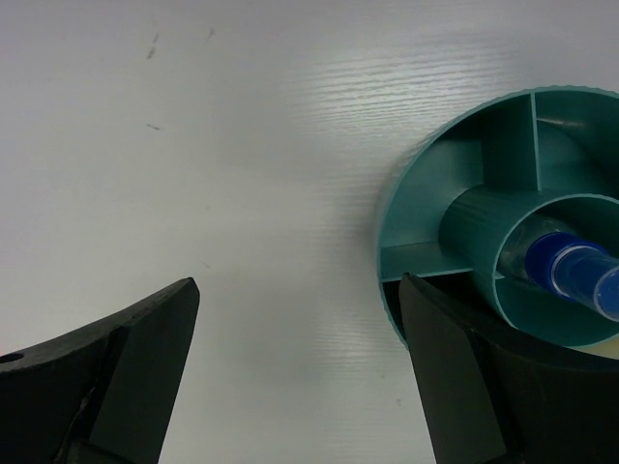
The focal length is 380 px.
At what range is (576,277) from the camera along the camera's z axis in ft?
0.40

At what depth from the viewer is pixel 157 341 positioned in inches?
4.38

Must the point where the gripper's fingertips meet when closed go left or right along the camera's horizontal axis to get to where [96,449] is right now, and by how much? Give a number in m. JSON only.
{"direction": "left", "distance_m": 0.041}

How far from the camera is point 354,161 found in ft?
0.86

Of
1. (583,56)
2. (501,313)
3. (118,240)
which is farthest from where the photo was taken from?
(118,240)

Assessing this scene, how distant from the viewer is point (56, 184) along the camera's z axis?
28.6 cm

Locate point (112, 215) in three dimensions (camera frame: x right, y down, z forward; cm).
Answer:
(-14.9, -1.5, 28.5)

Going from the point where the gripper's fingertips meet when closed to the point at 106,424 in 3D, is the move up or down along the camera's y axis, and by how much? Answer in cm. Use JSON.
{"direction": "down", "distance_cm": 2.3}

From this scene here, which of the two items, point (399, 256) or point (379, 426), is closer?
point (399, 256)

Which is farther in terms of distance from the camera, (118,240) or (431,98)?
(118,240)

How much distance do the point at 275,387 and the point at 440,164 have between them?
0.20 metres

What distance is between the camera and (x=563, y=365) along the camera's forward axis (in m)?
0.06

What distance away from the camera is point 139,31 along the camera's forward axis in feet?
0.86

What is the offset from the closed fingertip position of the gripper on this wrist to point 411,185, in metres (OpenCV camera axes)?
(0.064, -0.048, 0.074)

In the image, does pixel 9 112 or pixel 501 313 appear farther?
pixel 9 112

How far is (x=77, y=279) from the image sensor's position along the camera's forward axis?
0.973 feet

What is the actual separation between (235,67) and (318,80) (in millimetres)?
58

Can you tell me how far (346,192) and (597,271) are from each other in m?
0.17

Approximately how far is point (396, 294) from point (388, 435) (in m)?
0.17

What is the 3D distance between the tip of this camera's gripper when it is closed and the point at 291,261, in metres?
0.13

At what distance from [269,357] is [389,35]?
0.796 feet

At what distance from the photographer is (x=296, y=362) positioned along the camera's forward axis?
291 millimetres

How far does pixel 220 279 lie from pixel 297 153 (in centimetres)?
10.9

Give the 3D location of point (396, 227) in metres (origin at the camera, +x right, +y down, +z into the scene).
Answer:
(0.050, -0.004, 0.228)

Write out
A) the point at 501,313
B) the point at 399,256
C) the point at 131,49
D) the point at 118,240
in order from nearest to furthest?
the point at 501,313, the point at 399,256, the point at 131,49, the point at 118,240

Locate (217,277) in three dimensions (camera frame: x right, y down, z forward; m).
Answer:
(-0.070, 0.032, 0.285)

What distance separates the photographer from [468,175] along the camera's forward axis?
0.22 m
